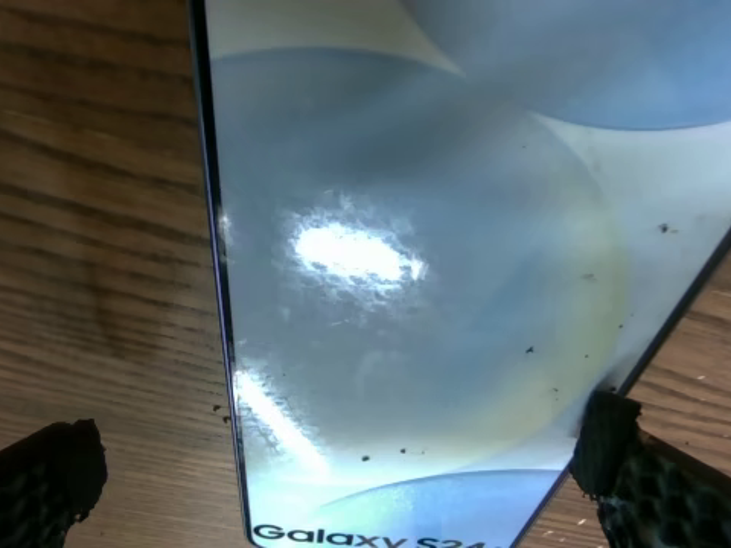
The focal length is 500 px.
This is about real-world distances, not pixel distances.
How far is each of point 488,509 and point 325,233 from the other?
0.320 ft

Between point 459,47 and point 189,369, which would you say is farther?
point 189,369

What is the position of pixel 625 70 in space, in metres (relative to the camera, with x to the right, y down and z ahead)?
(0.033, -0.026, 0.066)

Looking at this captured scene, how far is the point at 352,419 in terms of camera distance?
0.112 m

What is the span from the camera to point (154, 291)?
0.293 feet

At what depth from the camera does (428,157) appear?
0.073 metres

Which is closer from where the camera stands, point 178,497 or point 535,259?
point 535,259

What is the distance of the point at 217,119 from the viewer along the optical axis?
0.069 metres

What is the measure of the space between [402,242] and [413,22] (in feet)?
0.110

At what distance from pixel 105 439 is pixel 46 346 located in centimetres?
3.5

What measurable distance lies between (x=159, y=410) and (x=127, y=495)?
0.155 feet

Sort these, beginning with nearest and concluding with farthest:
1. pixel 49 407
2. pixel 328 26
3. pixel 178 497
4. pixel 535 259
pixel 328 26 < pixel 535 259 < pixel 49 407 < pixel 178 497

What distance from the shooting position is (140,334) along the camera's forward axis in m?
0.096

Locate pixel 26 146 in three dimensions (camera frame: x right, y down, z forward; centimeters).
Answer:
(-5.1, -1.9, 7.0)

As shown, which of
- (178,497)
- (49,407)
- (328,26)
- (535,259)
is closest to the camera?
(328,26)

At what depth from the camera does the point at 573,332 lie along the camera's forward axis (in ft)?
0.316

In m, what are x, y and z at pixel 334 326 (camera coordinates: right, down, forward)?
(-0.006, 0.010, 0.094)

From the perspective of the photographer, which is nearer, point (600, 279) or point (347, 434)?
point (600, 279)

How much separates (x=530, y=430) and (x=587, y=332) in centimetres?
3.0

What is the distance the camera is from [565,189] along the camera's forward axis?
0.254 feet

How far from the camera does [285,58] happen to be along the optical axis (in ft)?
0.209

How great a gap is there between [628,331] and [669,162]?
35 mm

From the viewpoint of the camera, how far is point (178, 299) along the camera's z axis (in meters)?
0.091
